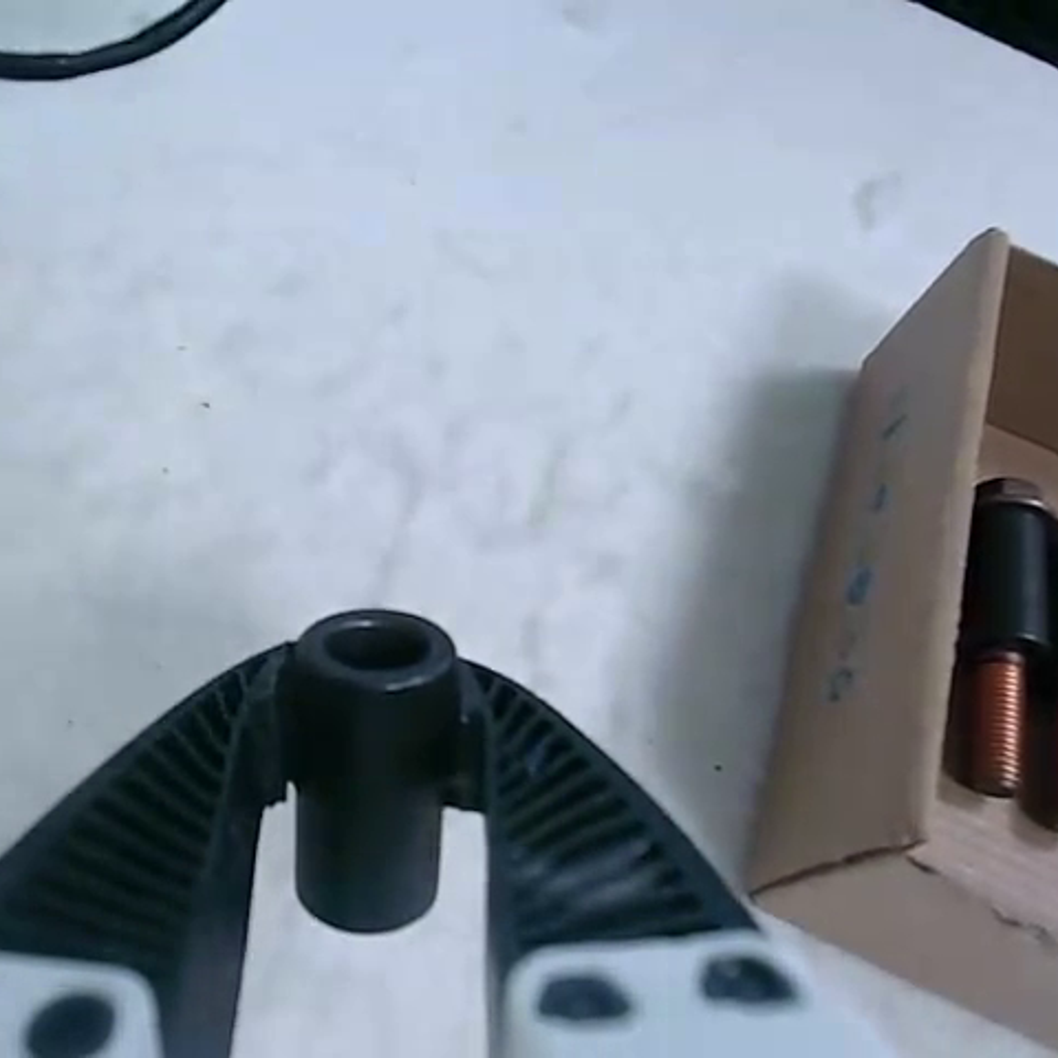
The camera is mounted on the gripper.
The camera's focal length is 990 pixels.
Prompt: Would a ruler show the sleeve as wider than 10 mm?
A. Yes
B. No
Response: A

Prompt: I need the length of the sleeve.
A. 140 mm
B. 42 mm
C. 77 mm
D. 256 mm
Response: B

